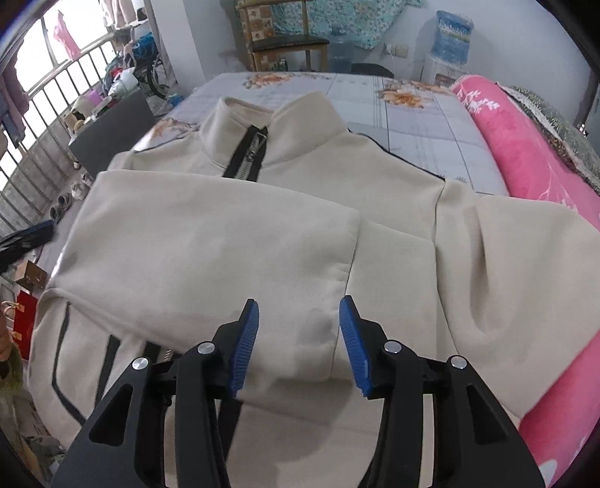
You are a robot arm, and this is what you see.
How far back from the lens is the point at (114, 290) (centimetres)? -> 16.0 centimetres.
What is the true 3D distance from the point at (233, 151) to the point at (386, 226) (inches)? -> 6.8 inches.
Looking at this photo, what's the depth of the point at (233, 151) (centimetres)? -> 22.8 centimetres.
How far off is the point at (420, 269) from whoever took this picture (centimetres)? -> 14.3 centimetres.
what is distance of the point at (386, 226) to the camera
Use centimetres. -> 17.6 centimetres.
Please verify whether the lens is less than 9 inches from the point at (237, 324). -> Yes.
